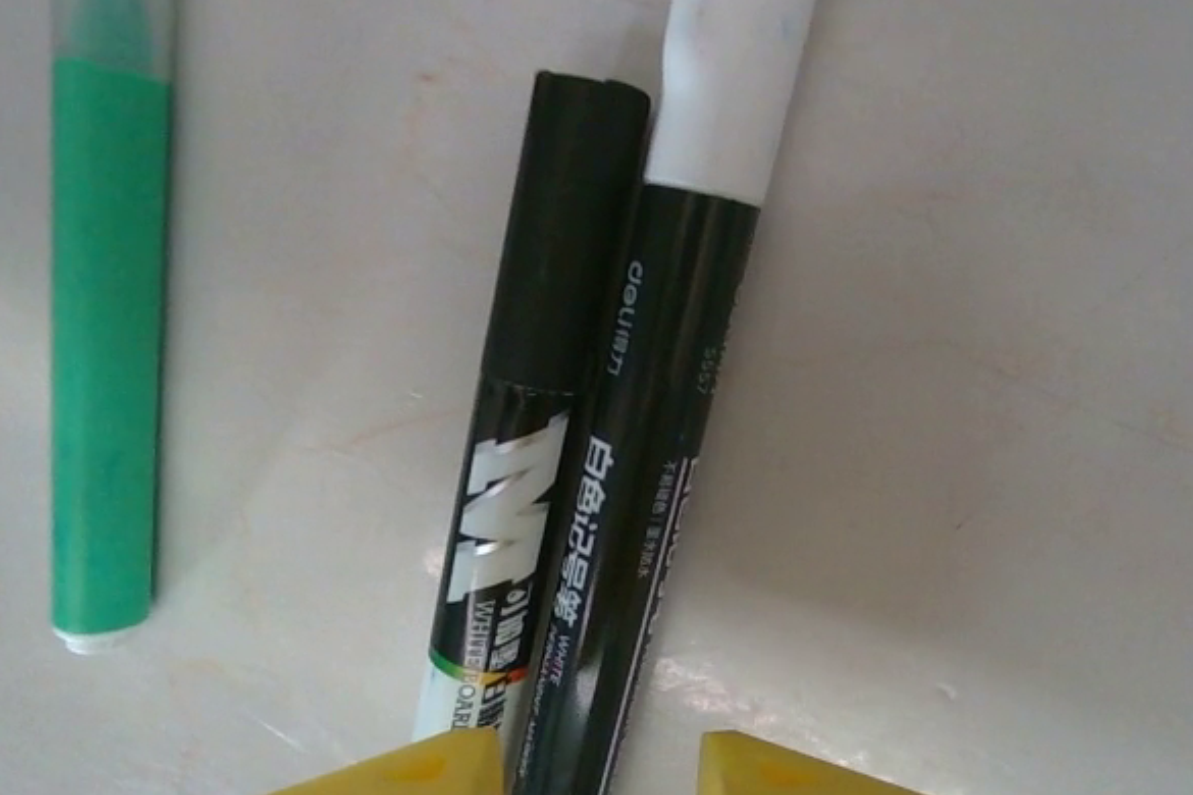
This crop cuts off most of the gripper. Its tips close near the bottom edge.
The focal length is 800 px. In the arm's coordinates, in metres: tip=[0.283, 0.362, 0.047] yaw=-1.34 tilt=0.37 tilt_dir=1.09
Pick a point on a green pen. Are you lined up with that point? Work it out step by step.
Green pen: pixel (107, 359)
Where the gripper would land: (641, 688)
Gap right in the image: about -0.090 m
Gap up in the image: about 0.044 m
Image right, in the arm's axes = (cos(yaw), sin(yaw)) = (cos(-1.34), sin(-1.34)) = (0.229, -0.973)
Image up, in the arm's axes = (-sin(yaw), cos(yaw)) = (0.973, 0.229)
Move = gap right * image right + gap up * image up = -0.090 * (0.229, -0.973) + 0.044 * (0.973, 0.229) = (0.022, 0.098) m
Goal = tip + move = (0.283, 0.362) + (0.022, 0.098) = (0.305, 0.460) m
Distance to move = sqrt(0.022^2 + 0.098^2) = 0.100 m
Lined up (within 0.02 m)? 0.100 >= 0.02, so no
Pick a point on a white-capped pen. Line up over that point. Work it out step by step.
White-capped pen: pixel (625, 504)
Where the gripper would land: (641, 688)
Gap right in the image: about -0.002 m
Gap up in the image: about 0.028 m
Image right, in the arm's axes = (cos(yaw), sin(yaw)) = (cos(-1.34), sin(-1.34)) = (0.229, -0.973)
Image up, in the arm's axes = (-sin(yaw), cos(yaw)) = (0.973, 0.229)
Move = gap right * image right + gap up * image up = -0.002 * (0.229, -0.973) + 0.028 * (0.973, 0.229) = (0.027, 0.008) m
Goal = tip + move = (0.283, 0.362) + (0.027, 0.008) = (0.310, 0.370) m
Distance to move = sqrt(0.027^2 + 0.008^2) = 0.028 m
Lined up before moving (within 0.02 m)? 0.028 >= 0.02, so no
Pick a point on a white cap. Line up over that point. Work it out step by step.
White cap: pixel (737, 76)
Where the gripper would land: (641, 688)
Gap right in the image: about 0.010 m
Gap up in the image: about 0.079 m
Image right, in the arm's axes = (cos(yaw), sin(yaw)) = (cos(-1.34), sin(-1.34)) = (0.229, -0.973)
Image up, in the arm's axes = (-sin(yaw), cos(yaw)) = (0.973, 0.229)
Move = gap right * image right + gap up * image up = 0.010 * (0.229, -0.973) + 0.079 * (0.973, 0.229) = (0.079, 0.008) m
Goal = tip + move = (0.283, 0.362) + (0.079, 0.008) = (0.362, 0.370) m
Distance to move = sqrt(0.079^2 + 0.008^2) = 0.079 m
Lined up before moving (within 0.02 m)? 0.079 >= 0.02, so no
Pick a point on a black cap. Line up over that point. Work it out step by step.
Black cap: pixel (578, 196)
Where the gripper would land: (641, 688)
Gap right in the image: about -0.008 m
Gap up in the image: about 0.067 m
Image right, in the arm's axes = (cos(yaw), sin(yaw)) = (cos(-1.34), sin(-1.34)) = (0.229, -0.973)
Image up, in the arm's axes = (-sin(yaw), cos(yaw)) = (0.973, 0.229)
Move = gap right * image right + gap up * image up = -0.008 * (0.229, -0.973) + 0.067 * (0.973, 0.229) = (0.063, 0.023) m
Goal = tip + move = (0.283, 0.362) + (0.063, 0.023) = (0.346, 0.385) m
Distance to move = sqrt(0.063^2 + 0.023^2) = 0.067 m
Lined up before moving (within 0.02 m)? 0.067 >= 0.02, so no
